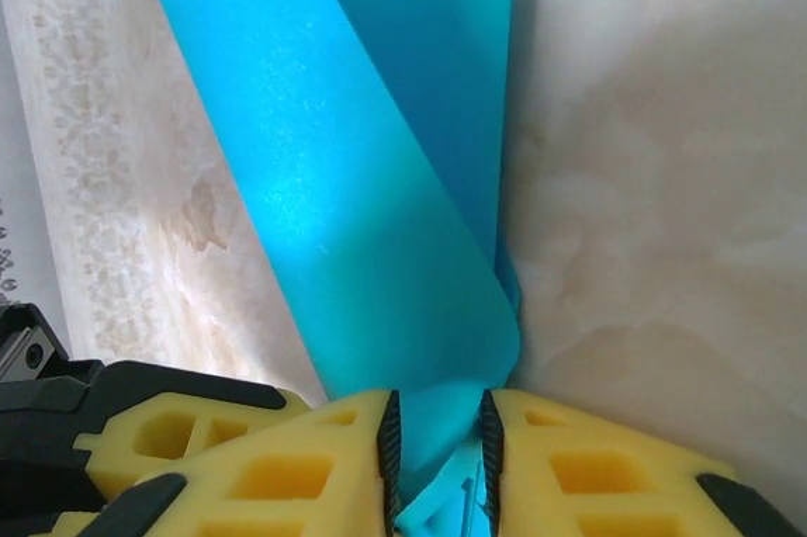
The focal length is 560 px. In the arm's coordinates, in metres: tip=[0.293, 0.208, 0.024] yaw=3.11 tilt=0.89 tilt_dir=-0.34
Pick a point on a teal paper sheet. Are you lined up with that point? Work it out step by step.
Teal paper sheet: pixel (343, 42)
Spot straight below the gripper: (442, 415)
Gap right in the image ≈ -0.015 m
Gap up in the image ≈ 0.061 m
Image right, in the arm's axes = (cos(yaw), sin(yaw)) = (cos(3.11), sin(3.11)) = (-1.000, 0.032)
Image up, in the arm's axes = (-sin(yaw), cos(yaw)) = (-0.032, -1.000)
Move = gap right · image right + gap up · image up = -0.015 · (-1.000, 0.032) + 0.061 · (-0.032, -1.000) = (0.013, -0.061) m
Target = tip + move = (0.293, 0.208) + (0.013, -0.061) = (0.306, 0.147) m
Distance to move = √(0.013² + (-0.061)²) = 0.062 m
Lined up (within 0.02 m)? 0.062 ≥ 0.02, so no
